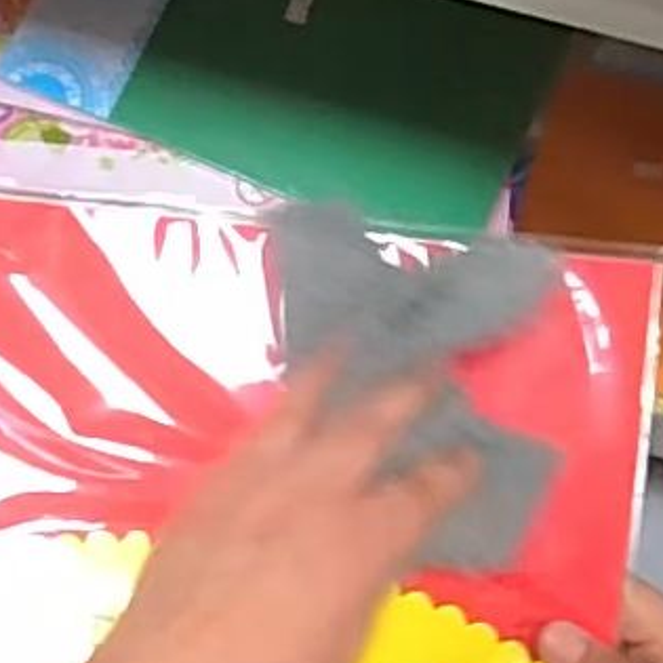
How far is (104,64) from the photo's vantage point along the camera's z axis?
677mm

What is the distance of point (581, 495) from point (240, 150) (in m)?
0.358

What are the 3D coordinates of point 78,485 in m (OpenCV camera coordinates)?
(-0.097, 0.059, 0.447)

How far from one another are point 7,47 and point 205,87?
0.121m

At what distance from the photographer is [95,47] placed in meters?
0.680

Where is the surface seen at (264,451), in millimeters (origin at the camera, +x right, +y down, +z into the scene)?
(-23, 41, 404)

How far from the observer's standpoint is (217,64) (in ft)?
2.380

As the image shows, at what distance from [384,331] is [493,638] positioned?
0.405ft

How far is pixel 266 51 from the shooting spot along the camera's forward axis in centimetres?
73.1

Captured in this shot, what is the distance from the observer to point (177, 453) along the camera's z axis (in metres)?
0.457

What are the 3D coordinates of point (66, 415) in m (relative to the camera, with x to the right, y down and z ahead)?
(-0.103, 0.033, 0.451)

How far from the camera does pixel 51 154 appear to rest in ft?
2.189

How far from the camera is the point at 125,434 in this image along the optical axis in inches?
17.94

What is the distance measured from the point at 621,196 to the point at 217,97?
294mm

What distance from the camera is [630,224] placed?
84.2cm

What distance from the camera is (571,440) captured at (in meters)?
0.450
